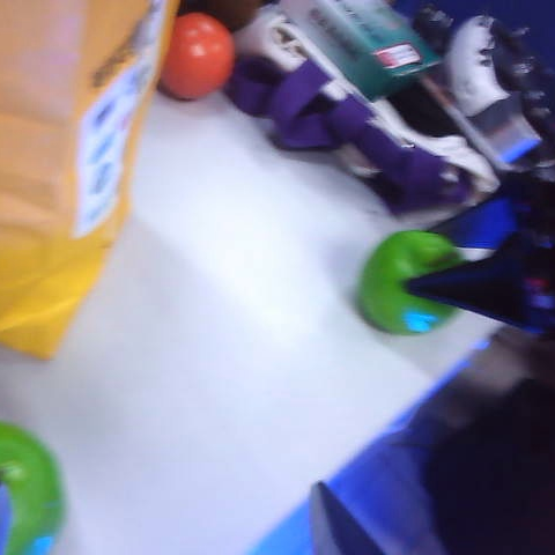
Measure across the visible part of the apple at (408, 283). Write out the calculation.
True span ≈ 7.9 cm
Endpoints: (402, 333), (416, 231)
Apparent span = √((416 - 402)² + (333 - 231)²) = 103 px
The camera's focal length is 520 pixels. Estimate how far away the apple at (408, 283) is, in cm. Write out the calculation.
Distance from the camera = focal length · true span / apparent span = 520 · 7.9 / 103 = 39.9 cm
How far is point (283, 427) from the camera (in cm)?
35.7
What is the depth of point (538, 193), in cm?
36.5
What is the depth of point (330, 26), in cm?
51.2
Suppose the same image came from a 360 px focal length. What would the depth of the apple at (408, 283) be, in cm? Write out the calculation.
Distance from the camera = focal length · true span / apparent span = 360 · 7.9 / 103 = 27.6 cm
